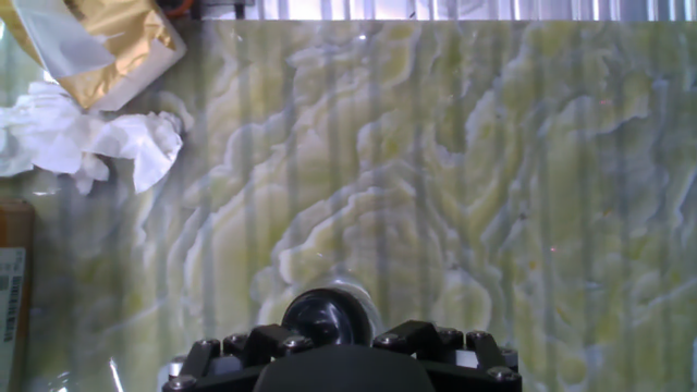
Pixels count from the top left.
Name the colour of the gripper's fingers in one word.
Black

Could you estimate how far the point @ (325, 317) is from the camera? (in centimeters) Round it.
34 cm

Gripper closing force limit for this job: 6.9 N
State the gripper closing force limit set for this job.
6.9 N

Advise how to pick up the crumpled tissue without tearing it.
Pinch it gently with light force.

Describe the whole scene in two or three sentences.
A black gripper reaches over a glossy, marble-patterned surface, with a shiny round dark object between its fingers. Crumpled white tissue and a gold and white package lie at the upper left, and part of a brown box with a label shows at the left edge. Ridged, pale material runs along the top.

